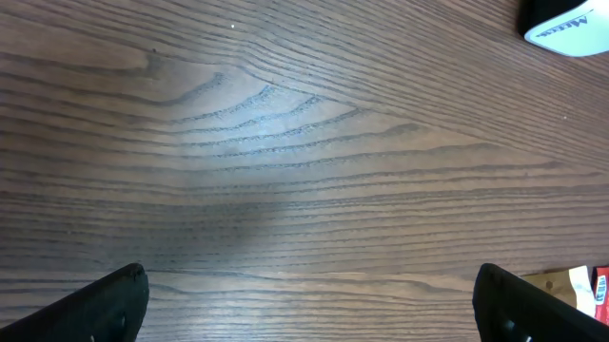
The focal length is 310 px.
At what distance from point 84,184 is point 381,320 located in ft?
0.746

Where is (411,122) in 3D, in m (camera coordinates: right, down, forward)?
(0.079, -0.038, 0.232)

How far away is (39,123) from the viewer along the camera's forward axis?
15.1 centimetres

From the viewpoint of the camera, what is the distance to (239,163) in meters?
0.189

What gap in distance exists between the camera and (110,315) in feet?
0.265

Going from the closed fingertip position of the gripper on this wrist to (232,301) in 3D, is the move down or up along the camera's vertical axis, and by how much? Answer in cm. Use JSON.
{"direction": "down", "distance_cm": 5.0}

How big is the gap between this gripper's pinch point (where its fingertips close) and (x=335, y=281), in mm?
141

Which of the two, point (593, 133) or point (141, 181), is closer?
point (141, 181)

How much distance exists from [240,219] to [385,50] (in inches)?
5.98

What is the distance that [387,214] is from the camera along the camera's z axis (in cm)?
23.5

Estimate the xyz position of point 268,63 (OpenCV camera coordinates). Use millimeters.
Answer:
(-22, -66, 187)

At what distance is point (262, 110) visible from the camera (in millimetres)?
190

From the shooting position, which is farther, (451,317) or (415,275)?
(451,317)

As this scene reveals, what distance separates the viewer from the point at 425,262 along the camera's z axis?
0.843ft

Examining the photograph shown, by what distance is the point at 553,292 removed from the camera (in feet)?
1.009

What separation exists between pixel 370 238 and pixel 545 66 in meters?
0.228

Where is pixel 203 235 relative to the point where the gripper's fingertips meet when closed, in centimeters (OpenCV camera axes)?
(-6.1, 0.5, 9.2)

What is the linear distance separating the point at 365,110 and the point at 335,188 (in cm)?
5.9

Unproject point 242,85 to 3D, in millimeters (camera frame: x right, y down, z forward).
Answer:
(-38, -51, 183)

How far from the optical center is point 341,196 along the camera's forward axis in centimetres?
21.8

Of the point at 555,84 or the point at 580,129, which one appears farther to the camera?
the point at 580,129

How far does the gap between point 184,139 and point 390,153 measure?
142 mm

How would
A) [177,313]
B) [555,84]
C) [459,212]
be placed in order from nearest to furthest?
[177,313] < [459,212] < [555,84]

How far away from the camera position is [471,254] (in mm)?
276

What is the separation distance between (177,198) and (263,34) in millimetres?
109

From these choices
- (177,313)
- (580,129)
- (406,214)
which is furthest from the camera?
(580,129)

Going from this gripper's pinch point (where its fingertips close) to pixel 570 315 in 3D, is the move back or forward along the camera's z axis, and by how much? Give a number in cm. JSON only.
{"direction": "back", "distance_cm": 3.3}
